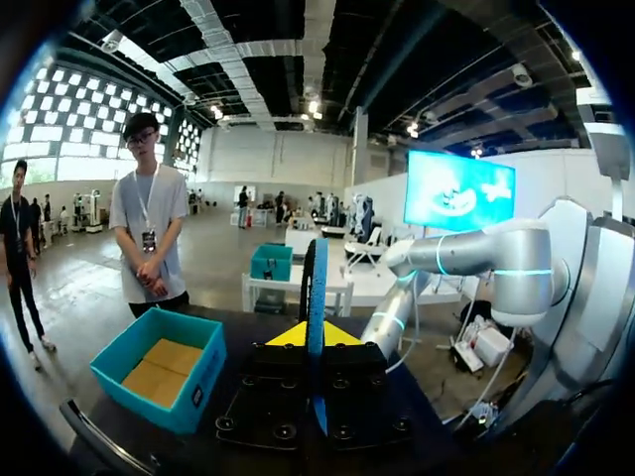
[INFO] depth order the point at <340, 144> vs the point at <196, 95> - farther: the point at <340, 144>
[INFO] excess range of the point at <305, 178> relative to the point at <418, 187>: 6.26 metres
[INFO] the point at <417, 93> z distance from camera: 4.01 metres
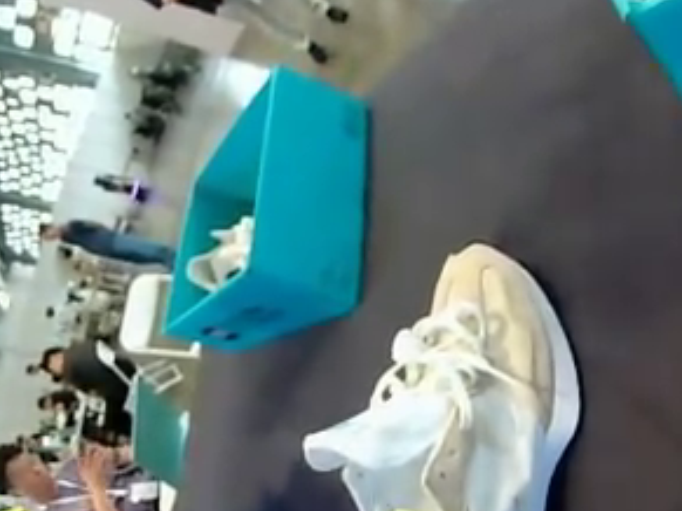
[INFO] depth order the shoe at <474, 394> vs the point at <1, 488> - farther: the point at <1, 488>
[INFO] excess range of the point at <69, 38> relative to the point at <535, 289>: 4.95 metres
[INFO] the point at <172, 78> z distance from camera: 5.95 metres
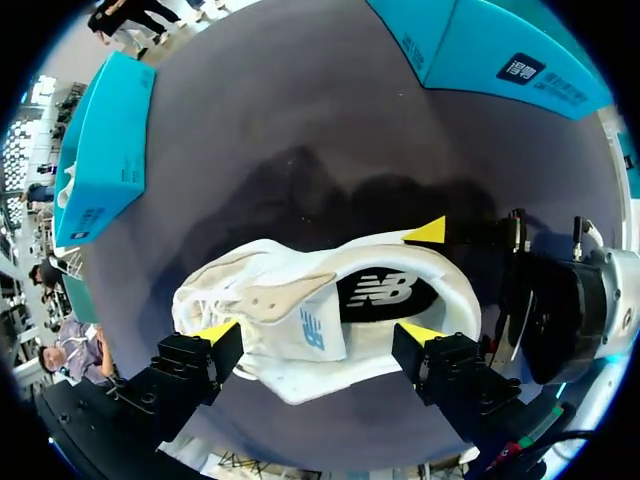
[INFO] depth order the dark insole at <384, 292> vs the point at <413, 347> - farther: the dark insole at <384, 292>
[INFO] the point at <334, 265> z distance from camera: 0.12 metres
